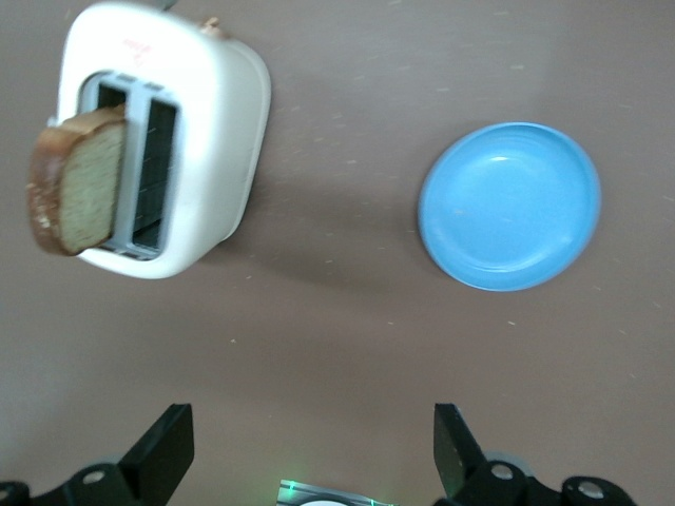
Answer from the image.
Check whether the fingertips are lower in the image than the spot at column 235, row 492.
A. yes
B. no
B
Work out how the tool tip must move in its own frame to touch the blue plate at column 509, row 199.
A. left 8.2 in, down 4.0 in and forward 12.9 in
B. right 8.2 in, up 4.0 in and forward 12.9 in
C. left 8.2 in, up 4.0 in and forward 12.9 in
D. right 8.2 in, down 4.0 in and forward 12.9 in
B
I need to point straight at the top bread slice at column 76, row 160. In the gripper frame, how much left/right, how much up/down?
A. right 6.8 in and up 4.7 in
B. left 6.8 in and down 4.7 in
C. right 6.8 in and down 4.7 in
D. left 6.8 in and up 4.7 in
D
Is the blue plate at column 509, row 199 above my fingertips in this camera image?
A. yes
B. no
A
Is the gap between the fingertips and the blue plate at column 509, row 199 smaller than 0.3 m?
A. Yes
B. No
B
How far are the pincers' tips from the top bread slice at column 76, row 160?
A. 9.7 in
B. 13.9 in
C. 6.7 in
A
